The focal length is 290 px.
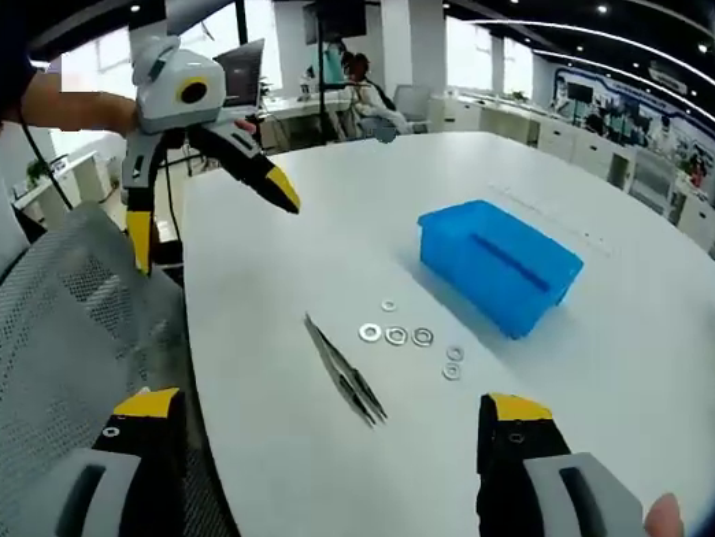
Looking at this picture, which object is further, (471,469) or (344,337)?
(344,337)

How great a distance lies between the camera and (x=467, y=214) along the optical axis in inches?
13.98

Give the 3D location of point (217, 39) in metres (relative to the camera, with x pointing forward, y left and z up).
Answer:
(2.624, 1.796, 3.093)

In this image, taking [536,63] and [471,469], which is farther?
[536,63]

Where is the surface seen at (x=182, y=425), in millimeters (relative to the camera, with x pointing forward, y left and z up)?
(85, 66, -61)

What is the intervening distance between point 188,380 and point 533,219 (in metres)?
0.542

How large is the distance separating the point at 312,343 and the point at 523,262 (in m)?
0.269

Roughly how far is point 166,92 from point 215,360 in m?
0.230

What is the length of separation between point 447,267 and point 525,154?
0.829 m

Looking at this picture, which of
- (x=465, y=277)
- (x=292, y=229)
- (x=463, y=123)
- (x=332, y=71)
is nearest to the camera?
(x=465, y=277)

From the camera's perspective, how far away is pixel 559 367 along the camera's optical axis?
0.209 metres

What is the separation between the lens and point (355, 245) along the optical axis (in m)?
0.364

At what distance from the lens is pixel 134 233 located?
19.4cm

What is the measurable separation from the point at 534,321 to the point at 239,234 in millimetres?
382

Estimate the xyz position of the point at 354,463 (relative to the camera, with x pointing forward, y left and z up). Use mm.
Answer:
(160, 0, -128)

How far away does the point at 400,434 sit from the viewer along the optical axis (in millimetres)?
177

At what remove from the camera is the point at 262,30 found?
9.616ft

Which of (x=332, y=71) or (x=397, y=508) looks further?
(x=332, y=71)

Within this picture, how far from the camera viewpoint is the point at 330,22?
55.91 inches

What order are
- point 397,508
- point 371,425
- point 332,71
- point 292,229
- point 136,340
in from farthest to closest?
point 332,71 > point 292,229 > point 136,340 > point 371,425 > point 397,508

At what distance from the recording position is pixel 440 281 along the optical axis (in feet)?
1.015

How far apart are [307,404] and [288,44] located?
4.504 meters

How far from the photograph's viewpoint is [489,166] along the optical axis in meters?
0.665
